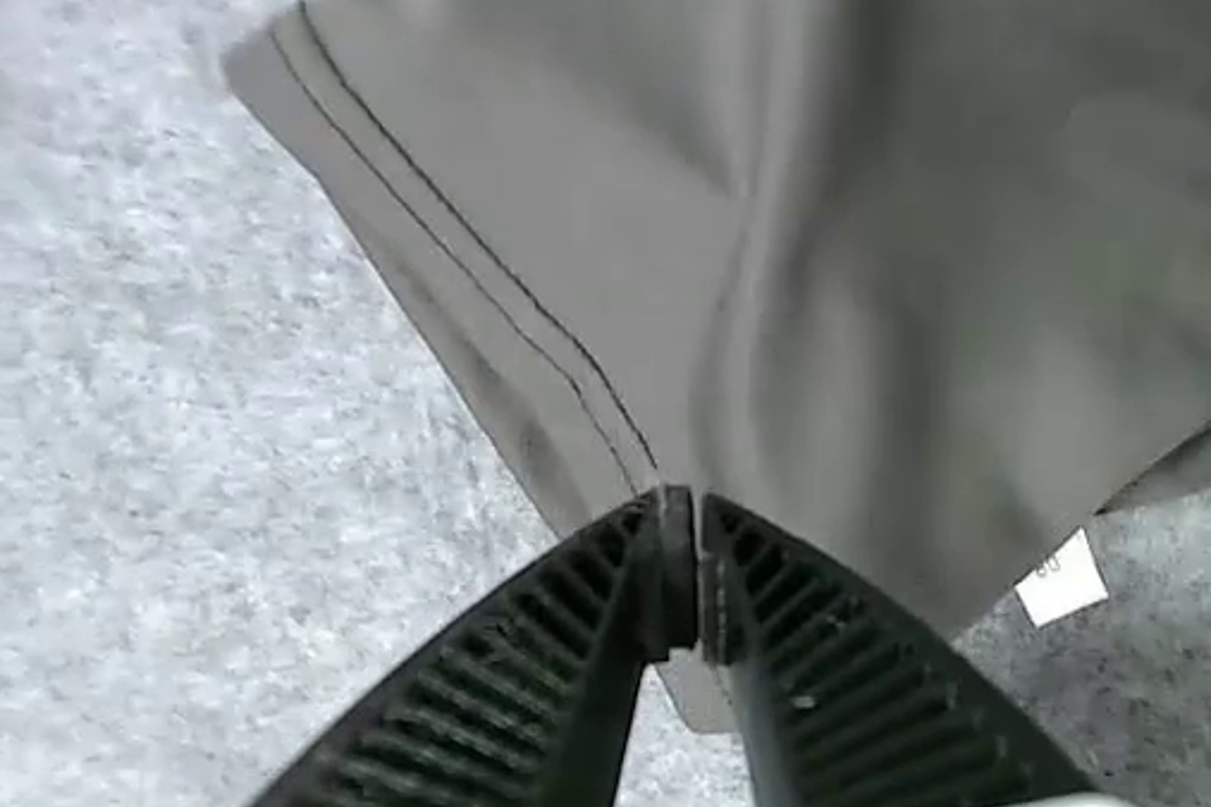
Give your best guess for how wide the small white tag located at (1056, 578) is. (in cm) 1.6 centimetres
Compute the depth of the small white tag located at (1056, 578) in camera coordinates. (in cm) 21.7 centimetres
